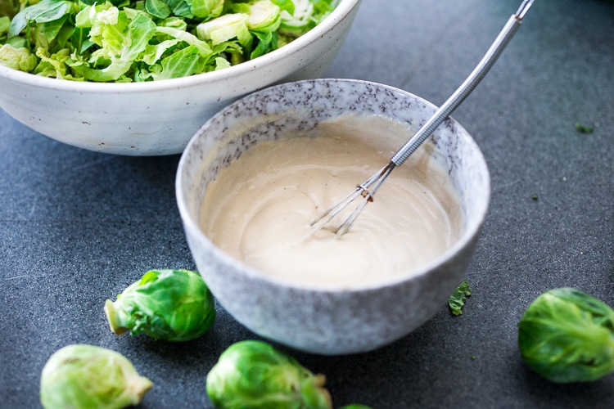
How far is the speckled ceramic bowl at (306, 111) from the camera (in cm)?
48.3
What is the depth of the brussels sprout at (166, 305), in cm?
50.3
